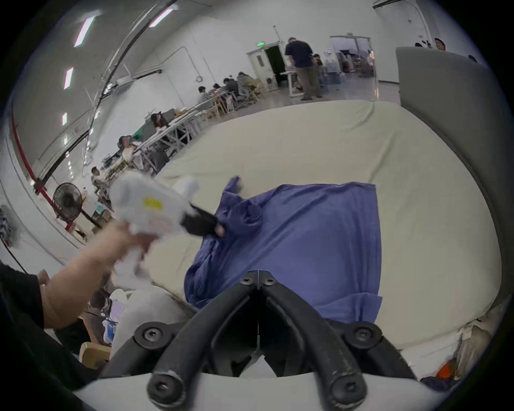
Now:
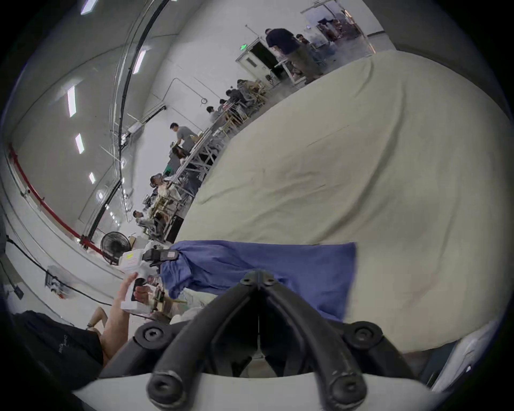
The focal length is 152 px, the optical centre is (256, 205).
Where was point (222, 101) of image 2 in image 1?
[215, 86]
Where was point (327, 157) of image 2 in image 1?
[303, 174]
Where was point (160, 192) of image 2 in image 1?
[124, 155]
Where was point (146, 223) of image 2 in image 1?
[100, 183]
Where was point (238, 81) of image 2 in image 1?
[240, 73]
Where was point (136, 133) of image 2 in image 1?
[122, 87]
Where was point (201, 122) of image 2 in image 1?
[188, 98]
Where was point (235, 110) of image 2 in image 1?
[224, 99]
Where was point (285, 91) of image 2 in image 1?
[278, 99]
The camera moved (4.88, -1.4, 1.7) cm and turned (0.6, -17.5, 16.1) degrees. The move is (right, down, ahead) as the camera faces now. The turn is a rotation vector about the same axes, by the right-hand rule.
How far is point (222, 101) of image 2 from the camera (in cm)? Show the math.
In image 1: (215, 86)
Lens distortion: too large to triangulate
Depth by eye ≈ 531.5 cm
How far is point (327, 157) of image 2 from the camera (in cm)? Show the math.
In image 1: (303, 174)
Lens distortion: too large to triangulate
Depth by eye ≈ 39.2 cm
